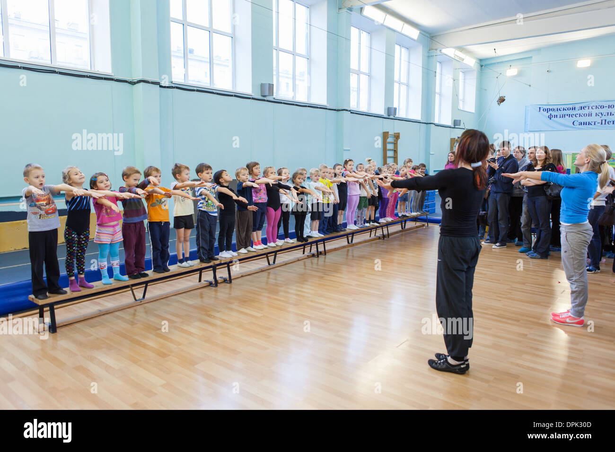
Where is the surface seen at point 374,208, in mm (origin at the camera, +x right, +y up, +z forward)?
(1406, 363, 8695)

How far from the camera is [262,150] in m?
9.38

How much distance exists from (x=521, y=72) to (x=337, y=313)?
18.6m

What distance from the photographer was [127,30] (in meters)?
6.89

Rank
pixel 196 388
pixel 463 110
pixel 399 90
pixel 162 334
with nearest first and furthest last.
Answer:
1. pixel 196 388
2. pixel 162 334
3. pixel 399 90
4. pixel 463 110

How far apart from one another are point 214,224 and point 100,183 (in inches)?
60.0

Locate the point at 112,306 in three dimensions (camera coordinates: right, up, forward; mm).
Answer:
(-2144, -888, 4559)

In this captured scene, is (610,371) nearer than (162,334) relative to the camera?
Yes

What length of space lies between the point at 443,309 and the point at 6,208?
5.75 meters

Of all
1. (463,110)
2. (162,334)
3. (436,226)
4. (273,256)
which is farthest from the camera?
(463,110)

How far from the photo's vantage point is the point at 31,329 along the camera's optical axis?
3.96 m

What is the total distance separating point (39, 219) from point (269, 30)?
23.1 feet

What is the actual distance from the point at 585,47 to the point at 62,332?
19645mm

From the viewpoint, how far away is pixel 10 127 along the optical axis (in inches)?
229

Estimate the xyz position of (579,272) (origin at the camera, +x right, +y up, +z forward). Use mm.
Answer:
(2582, -442, 3926)

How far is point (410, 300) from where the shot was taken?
4855 mm

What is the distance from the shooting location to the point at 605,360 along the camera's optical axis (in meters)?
3.40

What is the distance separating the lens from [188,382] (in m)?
2.98

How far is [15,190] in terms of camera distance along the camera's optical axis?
5.96 m

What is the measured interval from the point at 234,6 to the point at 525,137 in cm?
1480

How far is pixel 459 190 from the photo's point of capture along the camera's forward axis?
2887mm

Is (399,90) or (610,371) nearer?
(610,371)

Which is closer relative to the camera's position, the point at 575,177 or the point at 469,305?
the point at 469,305
